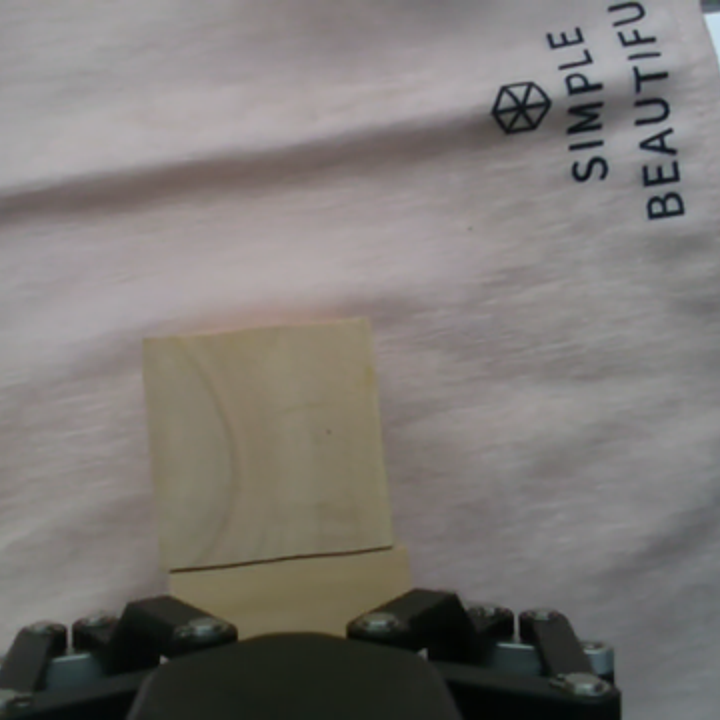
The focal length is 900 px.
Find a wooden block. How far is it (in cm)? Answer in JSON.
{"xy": [269, 473], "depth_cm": 22.9}
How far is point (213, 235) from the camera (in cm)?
29.0
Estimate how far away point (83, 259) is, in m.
0.289
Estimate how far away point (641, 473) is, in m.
0.290
